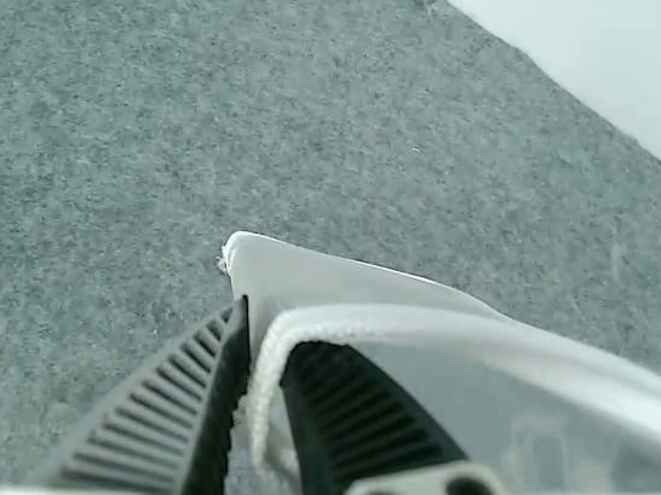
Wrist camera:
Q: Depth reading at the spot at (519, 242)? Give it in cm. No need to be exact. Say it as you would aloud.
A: thirty-five centimetres
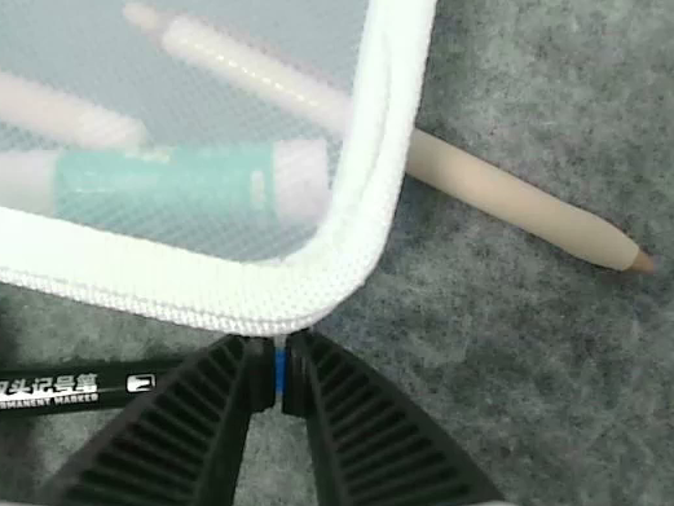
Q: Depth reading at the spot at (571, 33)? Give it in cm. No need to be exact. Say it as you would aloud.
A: fifteen centimetres
